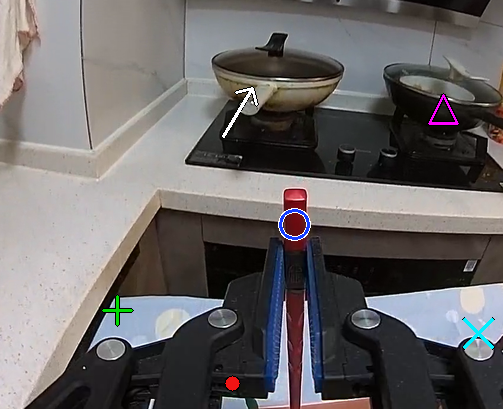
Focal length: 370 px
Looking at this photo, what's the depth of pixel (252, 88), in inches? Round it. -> 29
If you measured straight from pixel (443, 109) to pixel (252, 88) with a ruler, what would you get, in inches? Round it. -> 17
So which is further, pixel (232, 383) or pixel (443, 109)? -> pixel (443, 109)
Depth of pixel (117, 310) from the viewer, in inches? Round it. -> 19
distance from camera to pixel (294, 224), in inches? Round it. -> 4
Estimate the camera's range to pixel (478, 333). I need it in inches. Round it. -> 18
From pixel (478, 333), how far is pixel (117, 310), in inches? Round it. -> 21
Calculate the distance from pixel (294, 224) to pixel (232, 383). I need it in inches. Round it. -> 2
